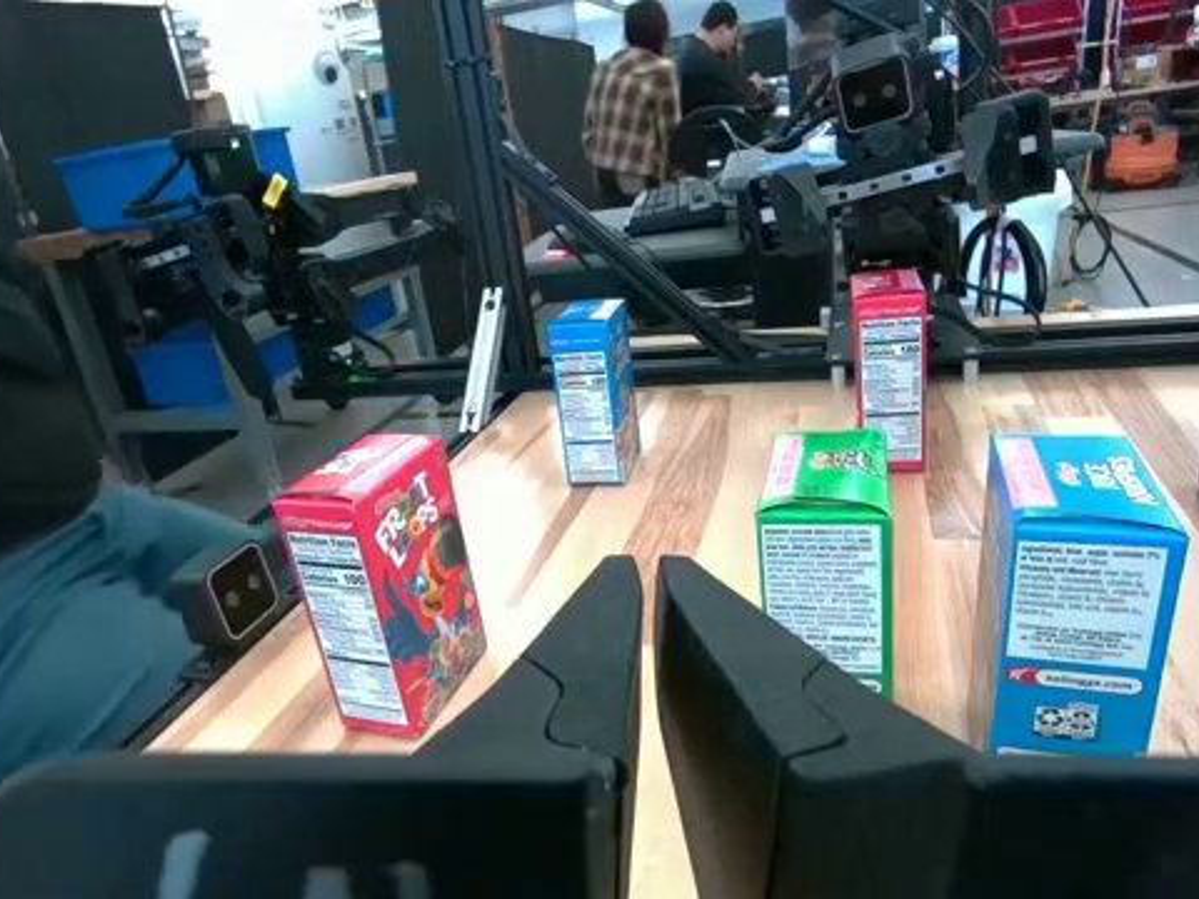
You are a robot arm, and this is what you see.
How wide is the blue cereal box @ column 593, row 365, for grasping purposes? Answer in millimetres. 54 mm.
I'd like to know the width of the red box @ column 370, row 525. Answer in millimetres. 76 mm.
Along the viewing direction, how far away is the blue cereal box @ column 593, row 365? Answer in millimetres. 552 mm.
